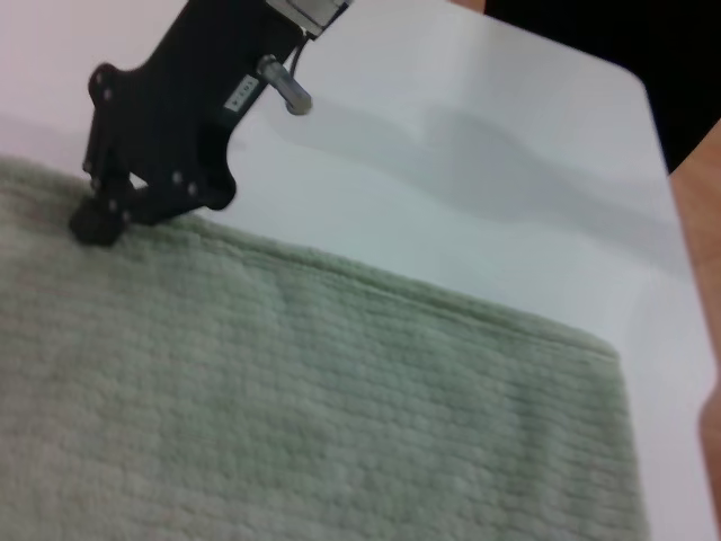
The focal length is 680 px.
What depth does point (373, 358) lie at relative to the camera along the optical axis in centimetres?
33.9

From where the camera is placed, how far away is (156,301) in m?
0.33

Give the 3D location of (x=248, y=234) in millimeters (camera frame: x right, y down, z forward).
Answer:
(-56, -21, 368)

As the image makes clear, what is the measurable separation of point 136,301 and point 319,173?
159 mm

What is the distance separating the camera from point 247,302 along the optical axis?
34.1 cm

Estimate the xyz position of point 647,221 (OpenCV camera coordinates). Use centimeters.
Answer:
(21.6, -3.8, 50.8)

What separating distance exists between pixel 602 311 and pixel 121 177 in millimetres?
288

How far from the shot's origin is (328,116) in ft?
1.58

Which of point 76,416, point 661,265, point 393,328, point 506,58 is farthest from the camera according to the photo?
point 506,58

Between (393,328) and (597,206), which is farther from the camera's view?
(597,206)

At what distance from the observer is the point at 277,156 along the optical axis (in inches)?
17.19

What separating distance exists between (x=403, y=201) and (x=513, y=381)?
0.14 meters

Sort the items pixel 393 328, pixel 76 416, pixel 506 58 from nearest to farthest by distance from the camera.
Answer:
pixel 76 416 < pixel 393 328 < pixel 506 58

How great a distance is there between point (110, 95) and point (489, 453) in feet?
0.77

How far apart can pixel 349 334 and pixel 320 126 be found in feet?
0.60

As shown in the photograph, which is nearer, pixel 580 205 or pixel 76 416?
pixel 76 416

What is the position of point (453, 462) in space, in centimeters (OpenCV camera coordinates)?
(4.5, 8.6, 31.2)

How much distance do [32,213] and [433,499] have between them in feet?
0.77

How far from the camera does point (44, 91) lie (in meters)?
0.41

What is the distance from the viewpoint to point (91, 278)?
12.76 inches

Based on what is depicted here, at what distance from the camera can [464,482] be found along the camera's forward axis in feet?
1.01

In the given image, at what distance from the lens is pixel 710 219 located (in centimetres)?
196.2

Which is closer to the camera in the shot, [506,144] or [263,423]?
[263,423]
